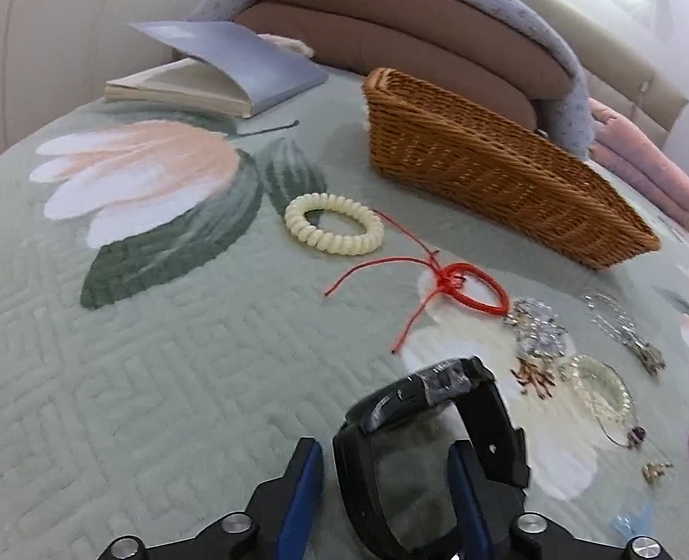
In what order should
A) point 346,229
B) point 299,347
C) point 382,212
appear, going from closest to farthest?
point 299,347, point 346,229, point 382,212

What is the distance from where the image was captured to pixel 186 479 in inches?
3.84

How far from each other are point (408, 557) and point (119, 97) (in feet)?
1.400

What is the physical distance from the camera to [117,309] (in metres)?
0.136

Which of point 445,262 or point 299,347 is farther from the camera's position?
point 445,262

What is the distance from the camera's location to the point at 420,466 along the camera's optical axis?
0.401ft

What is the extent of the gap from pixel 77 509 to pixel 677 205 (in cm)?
178.6

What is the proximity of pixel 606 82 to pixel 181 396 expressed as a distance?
6.811 ft

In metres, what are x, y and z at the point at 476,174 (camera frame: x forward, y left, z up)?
(0.262, -0.092, 0.078)

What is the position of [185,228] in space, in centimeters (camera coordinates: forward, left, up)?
(18.3, 8.0, 2.8)

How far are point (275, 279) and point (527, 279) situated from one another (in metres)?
0.169

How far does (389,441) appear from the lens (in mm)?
127

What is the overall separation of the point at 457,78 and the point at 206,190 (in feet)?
1.944

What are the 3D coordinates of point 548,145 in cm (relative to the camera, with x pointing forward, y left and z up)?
(38.4, -22.5, 16.4)

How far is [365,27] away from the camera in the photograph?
58.8 cm

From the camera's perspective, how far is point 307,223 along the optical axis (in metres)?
0.200

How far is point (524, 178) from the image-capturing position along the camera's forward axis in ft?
0.813

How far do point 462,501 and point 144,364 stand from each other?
11.2cm

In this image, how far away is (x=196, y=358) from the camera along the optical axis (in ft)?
0.428

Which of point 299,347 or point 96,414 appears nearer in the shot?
point 96,414

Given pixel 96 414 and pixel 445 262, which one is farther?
pixel 445 262

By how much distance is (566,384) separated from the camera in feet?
0.579

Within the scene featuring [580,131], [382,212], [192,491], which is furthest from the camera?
[580,131]
